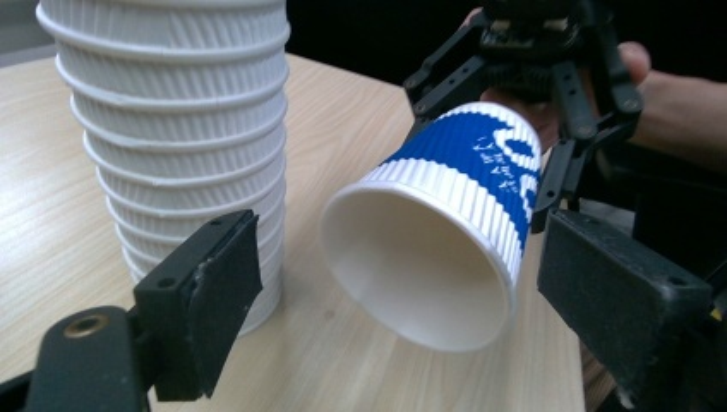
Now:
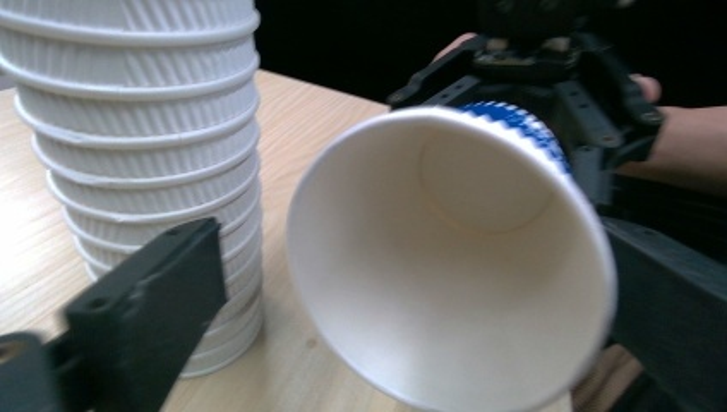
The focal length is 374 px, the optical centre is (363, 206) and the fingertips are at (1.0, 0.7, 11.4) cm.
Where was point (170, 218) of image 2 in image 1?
[204, 183]
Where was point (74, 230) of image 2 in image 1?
[109, 193]
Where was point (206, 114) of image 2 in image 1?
[242, 79]
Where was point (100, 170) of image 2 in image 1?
[139, 133]
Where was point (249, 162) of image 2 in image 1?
[278, 131]
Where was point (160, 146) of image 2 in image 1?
[197, 110]
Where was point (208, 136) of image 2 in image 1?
[243, 101]
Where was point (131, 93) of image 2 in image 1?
[173, 55]
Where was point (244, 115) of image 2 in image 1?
[276, 83]
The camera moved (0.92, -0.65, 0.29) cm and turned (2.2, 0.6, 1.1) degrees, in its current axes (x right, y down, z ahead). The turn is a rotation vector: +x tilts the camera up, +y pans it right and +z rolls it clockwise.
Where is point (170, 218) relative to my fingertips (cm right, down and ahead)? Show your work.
Same point in image 1: (204, 183)
Lens distortion: small
Corrected for the turn = (204, 183) rotated by (-2.2, -0.6, -1.1) degrees = (199, 200)
Shift in x = 199 - 170 = 29 px
Pixels from centre = 199 - 363 = -164 px
Depth = (focal length * move right - pixels from centre * move ahead) / shift = (374 * 0.92 - (-164) * 0.29) / 29 = (344.08 - (-47.56)) / 29 = 391.64 / 29 = 13.5 cm
Right of the camera = (x - centre x) * depth / focal length = (170 - 363) * 13.5 / 374 = -7.0 cm
Down from the camera = (y - centre y) * depth / focal length = (218 - 206) * 13.5 / 374 = 0.4 cm
From the fingertips = (right, down, depth) - fingertips = (-7.0, 0.4, 13.5) - (1.0, 0.7, 11.4) = (-8.0, -0.3, 2.1) cm
Between the fingers? no
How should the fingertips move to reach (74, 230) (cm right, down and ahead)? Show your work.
Same point in image 1: (109, 193)
Lens distortion: small
Corrected for the turn = (109, 193) rotated by (-2.2, -0.6, -1.1) degrees = (103, 212)
Shift in x = 103 - 74 = 29 px
Pixels from centre = 103 - 363 = -260 px
Depth = (focal length * move right - pixels from centre * move ahead) / shift = (374 * 0.92 - (-260) * 0.29) / 29 = (344.08 - (-75.4)) / 29 = 419.48 / 29 = 14.5 cm
Right of the camera ≈ -11.4 cm
Down from the camera ≈ 1.0 cm
From the fingertips = (right, down, depth) - fingertips = (-11.4, 1.0, 14.5) - (1.0, 0.7, 11.4) = (-12.4, 0.3, 3.1) cm
Between the fingers? no
